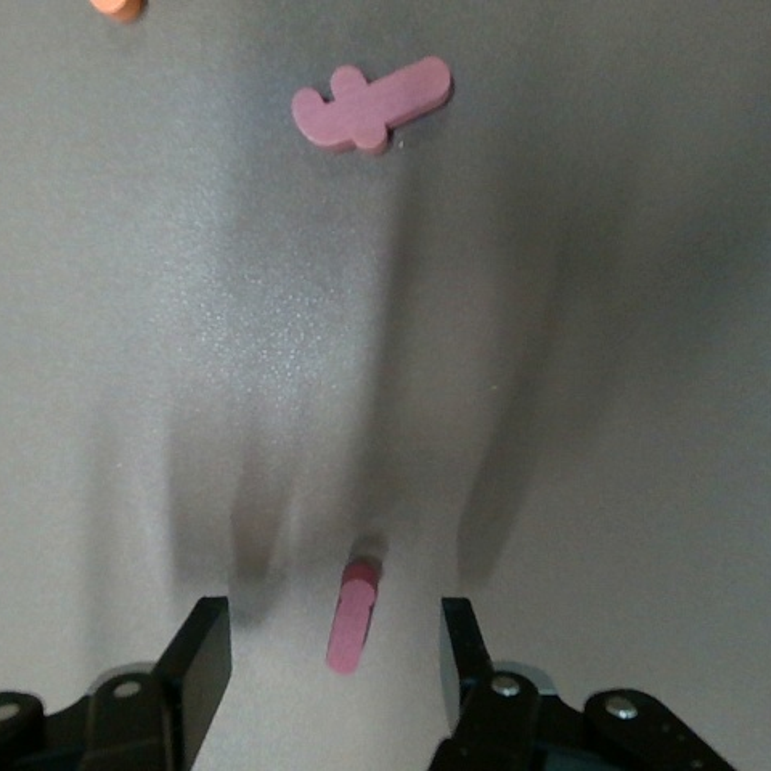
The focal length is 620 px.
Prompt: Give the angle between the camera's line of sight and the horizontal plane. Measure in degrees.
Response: 78

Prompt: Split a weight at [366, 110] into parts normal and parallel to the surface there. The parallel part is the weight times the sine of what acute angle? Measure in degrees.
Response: 2

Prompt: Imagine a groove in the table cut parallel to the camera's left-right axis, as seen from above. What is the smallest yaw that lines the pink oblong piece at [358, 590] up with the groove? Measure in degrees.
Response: 78

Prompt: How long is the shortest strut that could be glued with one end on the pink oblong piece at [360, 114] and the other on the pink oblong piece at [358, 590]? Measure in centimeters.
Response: 9.9

